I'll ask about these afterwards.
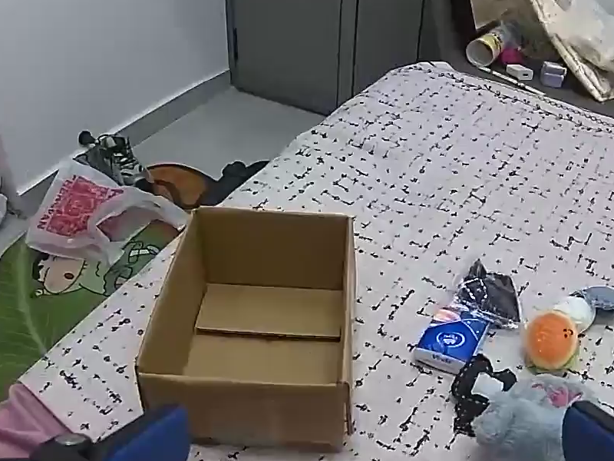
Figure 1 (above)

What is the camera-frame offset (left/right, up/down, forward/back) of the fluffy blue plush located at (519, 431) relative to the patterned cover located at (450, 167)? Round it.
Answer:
1 centimeter to the right / 25 centimeters down / 35 centimeters back.
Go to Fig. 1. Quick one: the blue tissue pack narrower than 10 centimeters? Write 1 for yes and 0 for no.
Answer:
1
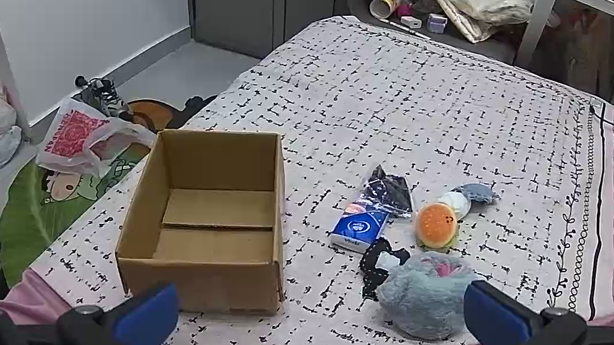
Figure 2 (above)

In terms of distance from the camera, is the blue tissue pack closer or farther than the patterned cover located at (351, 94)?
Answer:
Closer.
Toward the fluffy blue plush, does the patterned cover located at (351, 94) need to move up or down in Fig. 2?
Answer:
Down.
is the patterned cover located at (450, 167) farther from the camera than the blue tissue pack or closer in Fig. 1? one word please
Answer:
Farther.
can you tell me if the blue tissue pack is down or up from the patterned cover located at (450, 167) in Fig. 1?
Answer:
Down.
